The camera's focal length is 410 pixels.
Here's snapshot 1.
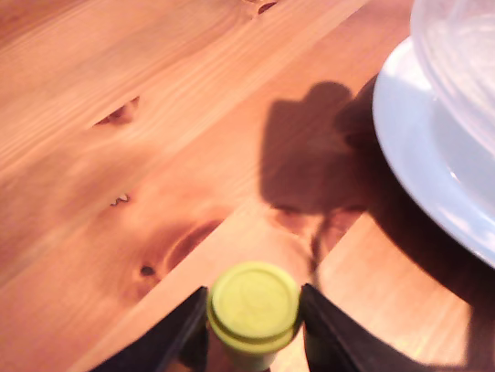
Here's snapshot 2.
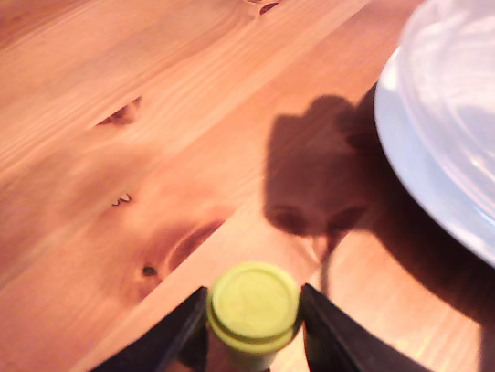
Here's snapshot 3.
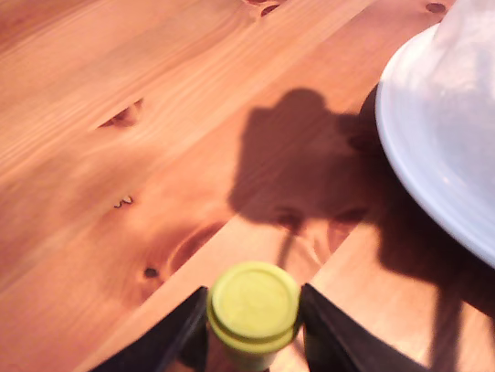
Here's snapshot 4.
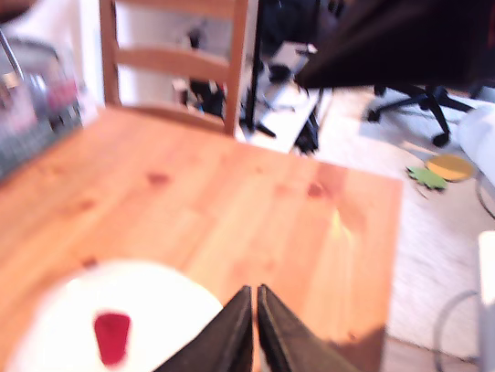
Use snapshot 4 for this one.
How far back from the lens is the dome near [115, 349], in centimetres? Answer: Looking through the camera, the dome near [115, 349] is about 30.0cm away.
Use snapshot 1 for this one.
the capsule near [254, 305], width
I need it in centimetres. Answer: The span of the capsule near [254, 305] from edge to edge is 2.8cm.
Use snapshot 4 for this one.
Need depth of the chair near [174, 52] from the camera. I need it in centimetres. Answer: The distance from the camera to the chair near [174, 52] is 82.3cm.
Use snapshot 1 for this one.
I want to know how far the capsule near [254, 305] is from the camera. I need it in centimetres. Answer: The camera sees the capsule near [254, 305] at a depth of 12.2cm.
